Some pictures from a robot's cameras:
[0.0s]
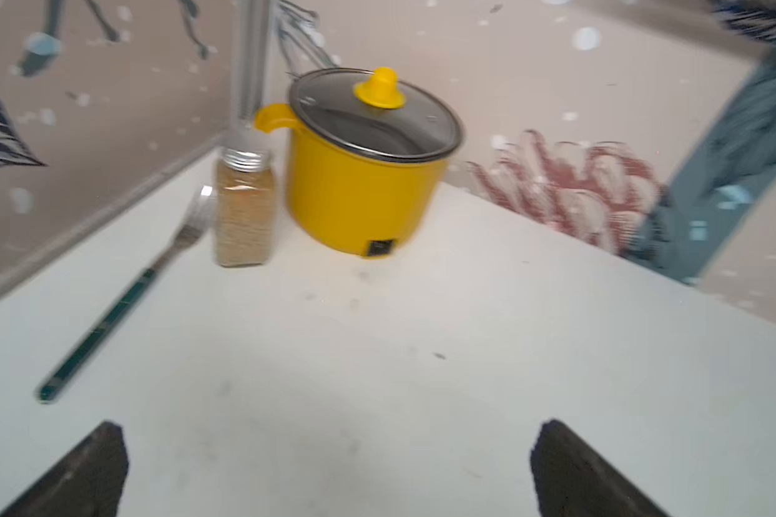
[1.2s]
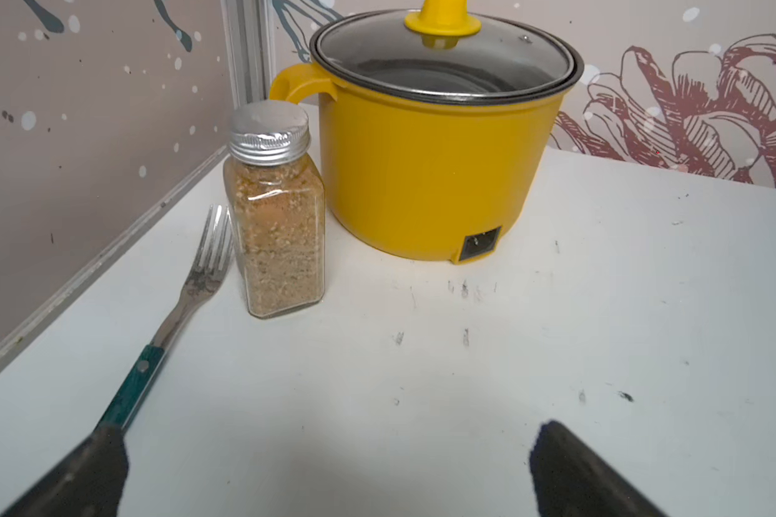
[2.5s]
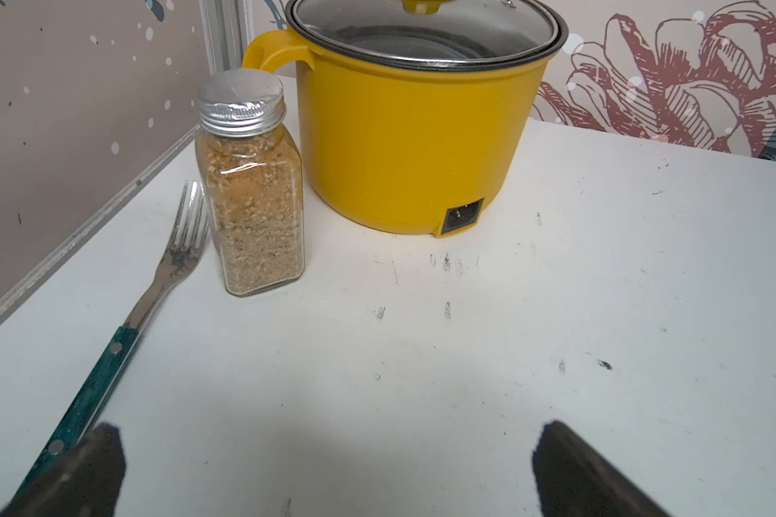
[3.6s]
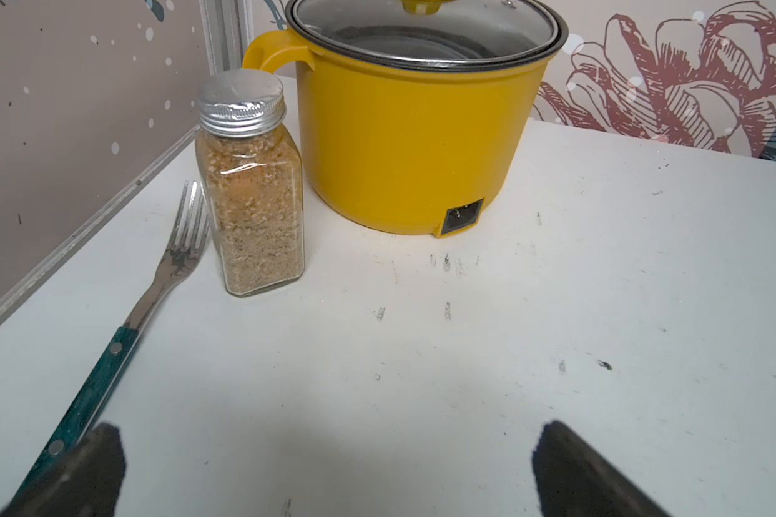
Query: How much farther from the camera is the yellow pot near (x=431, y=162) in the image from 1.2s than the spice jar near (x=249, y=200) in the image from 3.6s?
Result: 3.4 centimeters.
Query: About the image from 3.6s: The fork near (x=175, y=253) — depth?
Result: 27.4 centimeters.
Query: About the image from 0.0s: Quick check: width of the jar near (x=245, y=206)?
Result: 4.9 centimeters.
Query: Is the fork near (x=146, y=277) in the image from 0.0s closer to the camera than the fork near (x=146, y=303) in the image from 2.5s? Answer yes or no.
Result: No.
